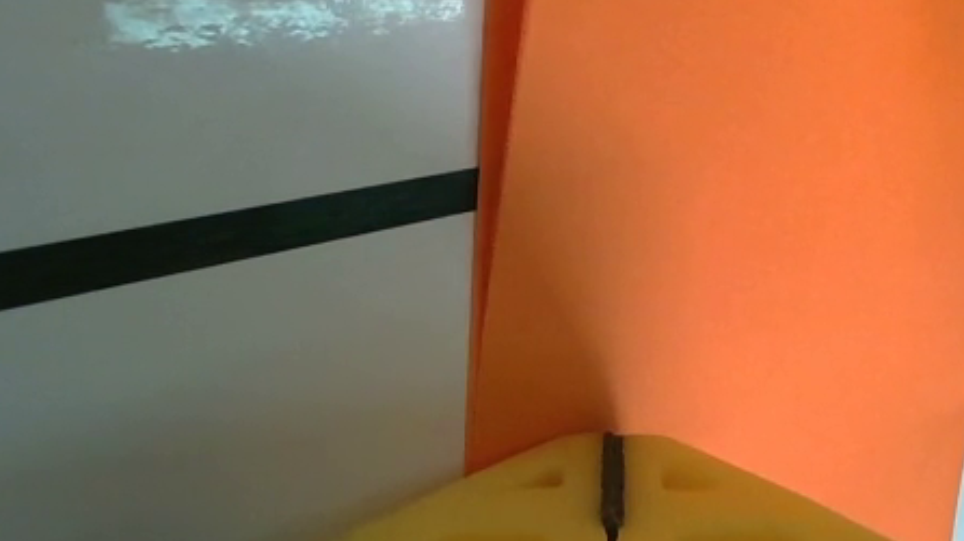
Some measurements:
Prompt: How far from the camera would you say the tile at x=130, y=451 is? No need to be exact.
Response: 6 centimeters

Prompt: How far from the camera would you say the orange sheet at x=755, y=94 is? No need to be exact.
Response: 10 centimeters

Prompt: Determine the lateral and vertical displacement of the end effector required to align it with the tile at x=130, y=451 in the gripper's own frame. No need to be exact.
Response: 4 centimeters to the left, 2 centimeters up

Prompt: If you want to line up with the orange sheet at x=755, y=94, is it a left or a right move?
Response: Right

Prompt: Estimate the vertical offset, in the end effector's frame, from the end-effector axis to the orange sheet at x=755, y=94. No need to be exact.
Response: 4 centimeters up

